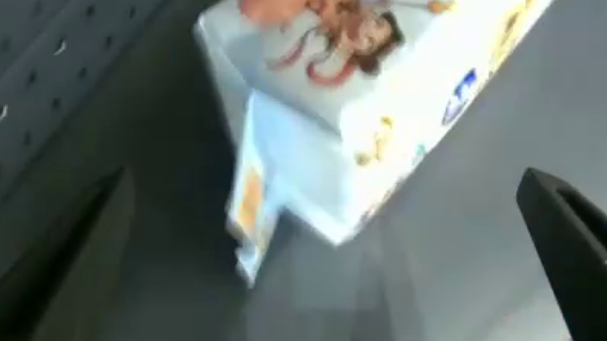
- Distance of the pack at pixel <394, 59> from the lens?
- roughly 16.5 cm
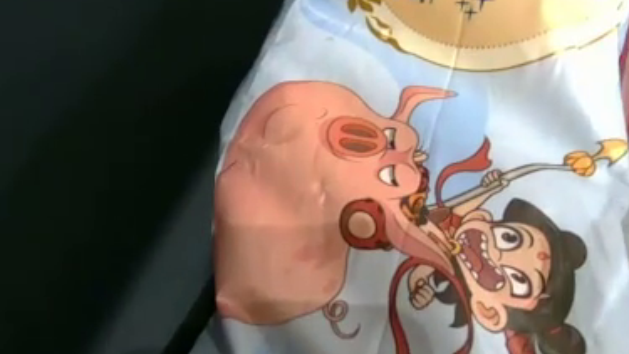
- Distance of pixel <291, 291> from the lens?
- roughly 8.5 cm
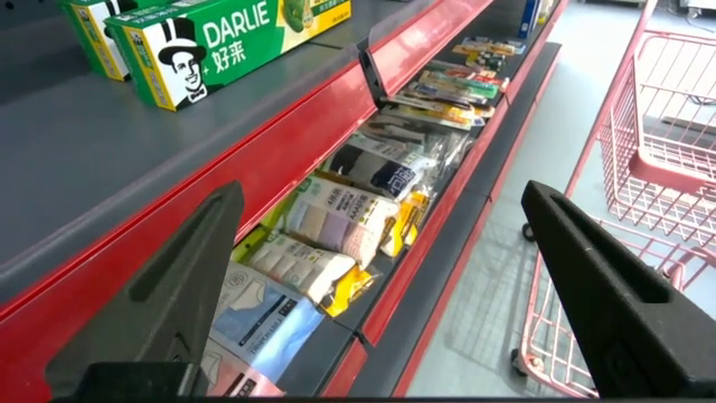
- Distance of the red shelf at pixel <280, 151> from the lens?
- roughly 21.2 cm
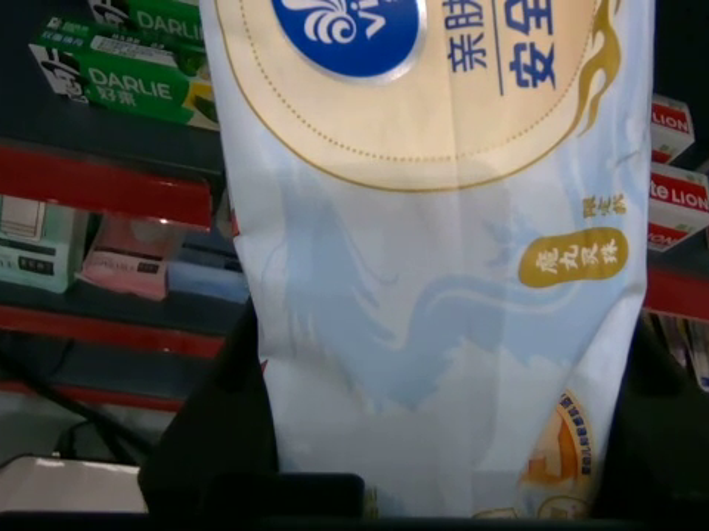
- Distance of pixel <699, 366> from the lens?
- roughly 80.9 cm
